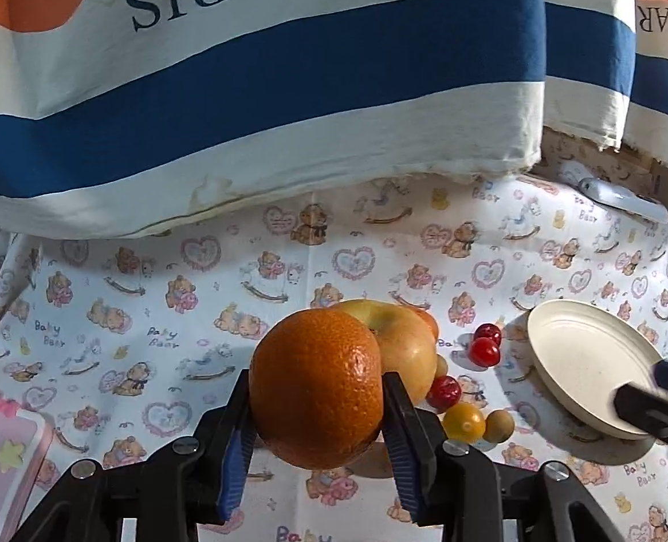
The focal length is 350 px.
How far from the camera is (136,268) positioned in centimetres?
27.5

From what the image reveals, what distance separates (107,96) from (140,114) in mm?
29

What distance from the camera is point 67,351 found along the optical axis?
0.26 meters

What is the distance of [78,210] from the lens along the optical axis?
17.5 cm

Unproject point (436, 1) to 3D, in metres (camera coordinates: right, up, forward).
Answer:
(0.057, 0.147, 0.144)

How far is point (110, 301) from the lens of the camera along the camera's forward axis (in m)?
0.28

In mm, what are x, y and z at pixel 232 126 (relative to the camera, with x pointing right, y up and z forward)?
(-59, 86, 189)

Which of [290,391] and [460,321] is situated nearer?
[290,391]

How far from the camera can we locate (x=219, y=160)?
0.638 ft

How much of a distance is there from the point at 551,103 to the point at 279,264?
0.859 ft

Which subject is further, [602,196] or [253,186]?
[602,196]

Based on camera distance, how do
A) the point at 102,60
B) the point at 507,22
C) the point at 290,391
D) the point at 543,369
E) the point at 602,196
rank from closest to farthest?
1. the point at 290,391
2. the point at 507,22
3. the point at 102,60
4. the point at 543,369
5. the point at 602,196

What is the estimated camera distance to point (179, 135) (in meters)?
0.19

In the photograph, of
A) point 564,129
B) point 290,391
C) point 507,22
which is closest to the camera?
point 290,391

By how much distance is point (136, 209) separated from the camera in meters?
0.19

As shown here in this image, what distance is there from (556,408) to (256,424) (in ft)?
0.84

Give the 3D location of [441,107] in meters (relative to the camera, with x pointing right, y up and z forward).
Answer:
(0.058, 0.087, 0.167)

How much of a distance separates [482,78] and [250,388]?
0.17 meters

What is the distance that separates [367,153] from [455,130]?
5.4cm

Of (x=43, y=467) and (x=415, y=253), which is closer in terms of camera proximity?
(x=43, y=467)

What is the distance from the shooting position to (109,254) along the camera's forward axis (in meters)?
0.27

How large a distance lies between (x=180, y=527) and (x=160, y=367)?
8.94 inches

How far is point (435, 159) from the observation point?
0.18 meters
